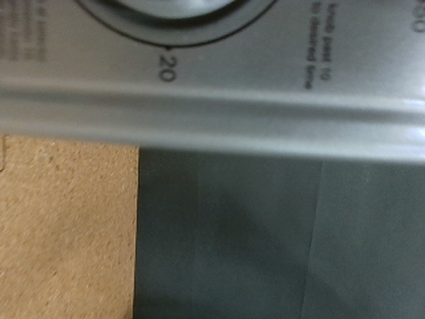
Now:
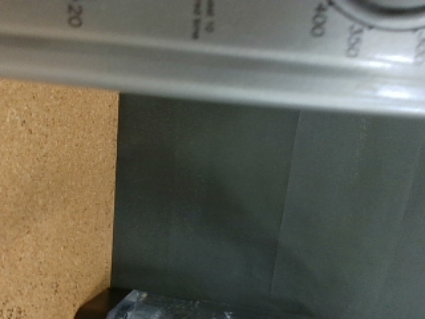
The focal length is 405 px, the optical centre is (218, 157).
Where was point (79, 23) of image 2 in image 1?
[172, 76]
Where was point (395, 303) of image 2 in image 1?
out of view
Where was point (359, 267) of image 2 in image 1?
[393, 294]
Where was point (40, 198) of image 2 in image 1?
[66, 236]
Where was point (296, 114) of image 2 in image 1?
hidden
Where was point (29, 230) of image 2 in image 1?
[56, 271]
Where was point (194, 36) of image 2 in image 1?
[307, 86]
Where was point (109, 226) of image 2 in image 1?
[131, 258]
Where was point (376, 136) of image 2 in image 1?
hidden
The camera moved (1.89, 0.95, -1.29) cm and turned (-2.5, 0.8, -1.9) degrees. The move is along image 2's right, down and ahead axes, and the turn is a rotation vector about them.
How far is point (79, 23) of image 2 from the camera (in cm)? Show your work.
Match in image 1: (172, 76)
Lens distortion: small
Without the rotation = (172, 76) rotated by (2.5, -0.8, 1.9) degrees = (169, 56)
Parallax in x = 169 − 79 = 90 px
Pixels from centre = 169 − 218 = -49 px
Depth = (focal length × move right − pixels from centre × move ahead) ÷ parallax = (405 × 1.89 − (-49) × (-1.29)) ÷ 90 = (765.45 − 63.21) ÷ 90 = 702.24 ÷ 90 = 7.8 cm
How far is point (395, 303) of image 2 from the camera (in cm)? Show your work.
Match in image 1: out of view, so can't triangulate
Depth by eye ≈ 47.5 cm
